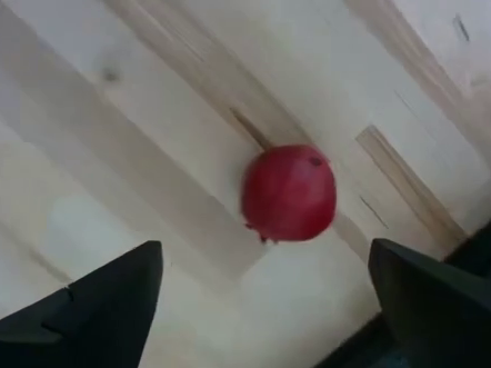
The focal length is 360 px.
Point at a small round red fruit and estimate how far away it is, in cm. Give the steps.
Position in the image: (289, 191)
Edges: (286, 145), (290, 240)
Span in the image = √((290 − 286)² + (240 − 145)²) = 95 px
Physical span ≈ 4.6 cm
Distance = focal length × physical span ÷ span in the image = 360 × 4.6 ÷ 95 = 17.4 cm
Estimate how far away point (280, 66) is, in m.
0.18
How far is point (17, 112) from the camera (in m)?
0.18
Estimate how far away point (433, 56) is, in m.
0.18
